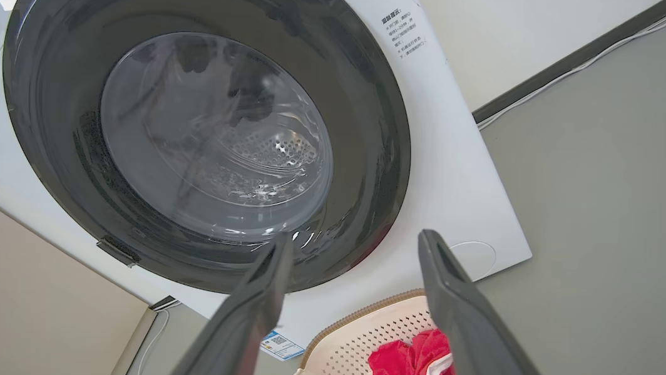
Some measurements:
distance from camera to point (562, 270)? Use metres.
Roughly 0.52 meters
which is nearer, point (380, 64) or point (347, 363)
Point (380, 64)
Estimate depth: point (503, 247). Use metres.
Roughly 0.54 meters
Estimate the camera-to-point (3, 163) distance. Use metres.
Roughly 0.45 meters
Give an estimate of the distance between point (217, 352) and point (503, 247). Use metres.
Roughly 0.58 meters
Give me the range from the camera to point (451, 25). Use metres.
Roughly 0.88 meters
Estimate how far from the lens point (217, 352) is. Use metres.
Roughly 0.06 meters
